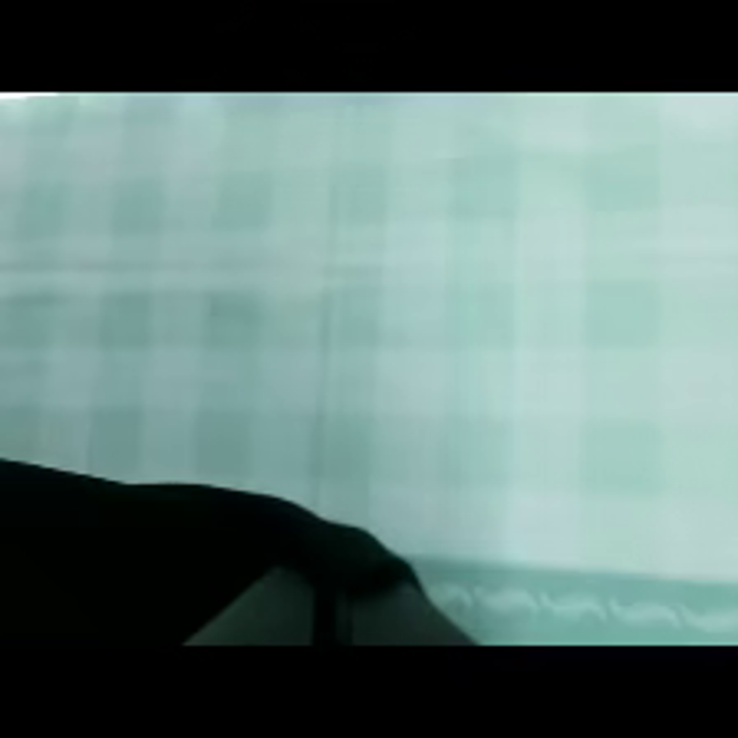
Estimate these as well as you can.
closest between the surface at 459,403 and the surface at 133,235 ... The surface at 459,403
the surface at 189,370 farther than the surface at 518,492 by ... 75 mm
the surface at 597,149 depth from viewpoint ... 455 mm
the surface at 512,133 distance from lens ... 471 mm
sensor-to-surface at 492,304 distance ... 456 mm
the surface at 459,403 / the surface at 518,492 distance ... 62 mm
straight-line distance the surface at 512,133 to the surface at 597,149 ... 52 mm
